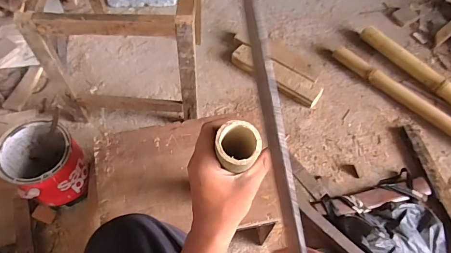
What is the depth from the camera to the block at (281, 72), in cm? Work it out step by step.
Edge pixels: (232, 51), (319, 99)
Real span across the line of sight ≈ 27.4 cm
Span in pixels = √((319 - 232)² + (99 - 51)²) = 99 px
Focal length ≈ 350 px
Distance = focal length × real span / span in pixels = 350 × 27.4 / 99 = 96.9 cm
